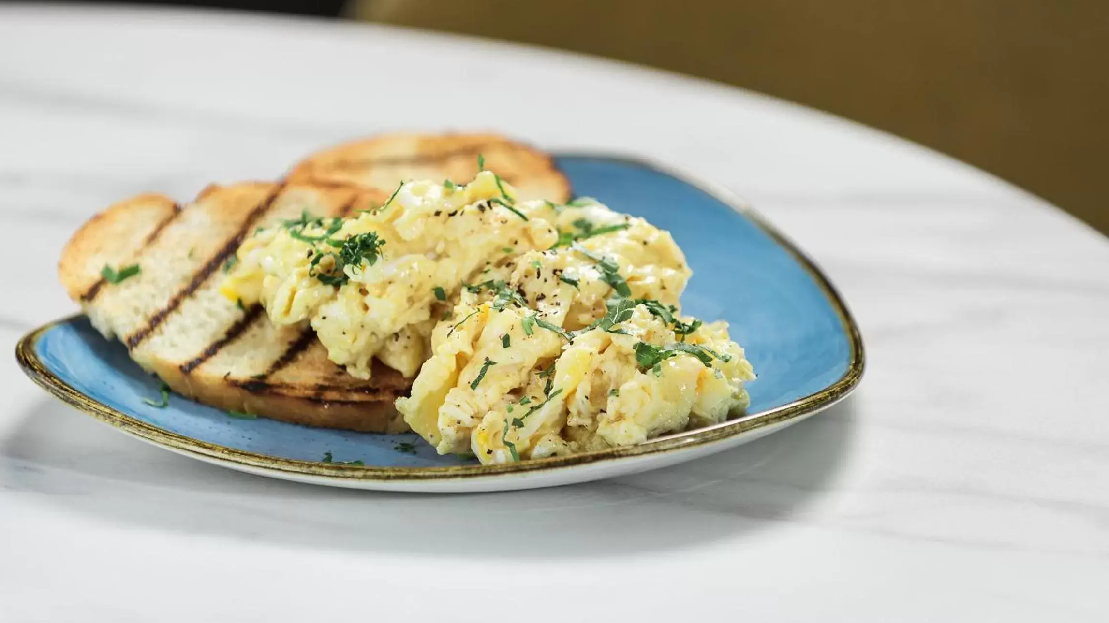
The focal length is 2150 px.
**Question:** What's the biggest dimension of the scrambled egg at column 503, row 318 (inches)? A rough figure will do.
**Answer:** about 6 in

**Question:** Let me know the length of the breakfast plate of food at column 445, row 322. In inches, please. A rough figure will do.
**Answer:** about 10 in

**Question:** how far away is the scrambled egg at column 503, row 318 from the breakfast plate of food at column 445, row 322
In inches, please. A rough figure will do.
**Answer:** about 1 in

